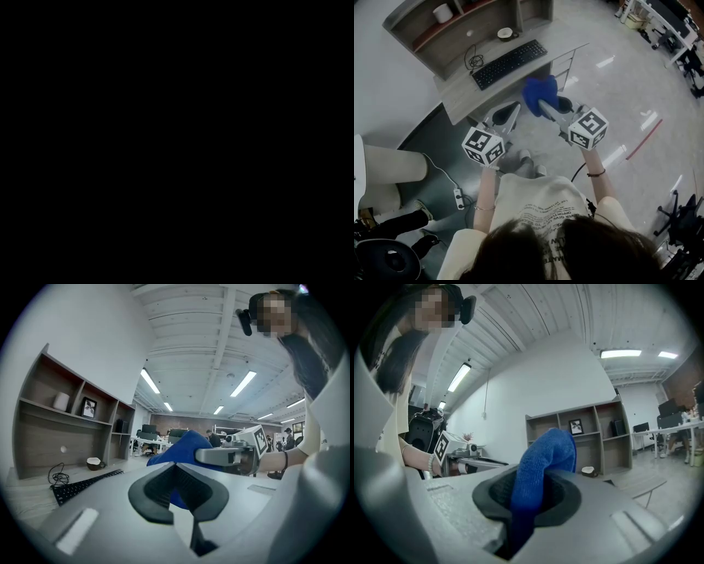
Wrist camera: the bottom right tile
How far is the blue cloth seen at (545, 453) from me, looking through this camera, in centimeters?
Looks like 8.3 centimeters.
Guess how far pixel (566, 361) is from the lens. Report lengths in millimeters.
888 millimeters or so.
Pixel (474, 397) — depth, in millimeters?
Roughly 1911 millimeters from the viewpoint.
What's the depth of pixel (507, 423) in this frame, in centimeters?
118.6 centimeters or so.
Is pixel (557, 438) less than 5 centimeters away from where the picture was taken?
No.
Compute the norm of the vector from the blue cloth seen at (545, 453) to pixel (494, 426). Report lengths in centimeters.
It's about 136.9 centimeters.
